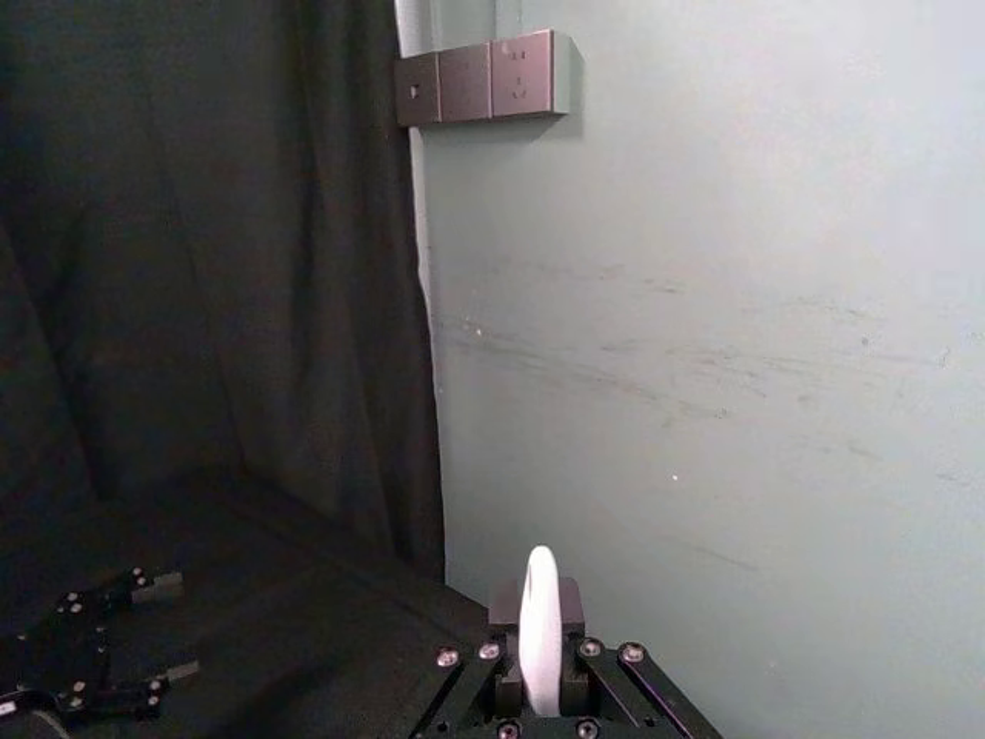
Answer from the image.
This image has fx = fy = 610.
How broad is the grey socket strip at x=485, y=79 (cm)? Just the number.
8.8
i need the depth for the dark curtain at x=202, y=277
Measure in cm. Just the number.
82.8
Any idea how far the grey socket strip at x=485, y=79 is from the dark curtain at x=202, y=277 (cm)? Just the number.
46.2
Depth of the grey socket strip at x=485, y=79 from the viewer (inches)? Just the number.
29.7
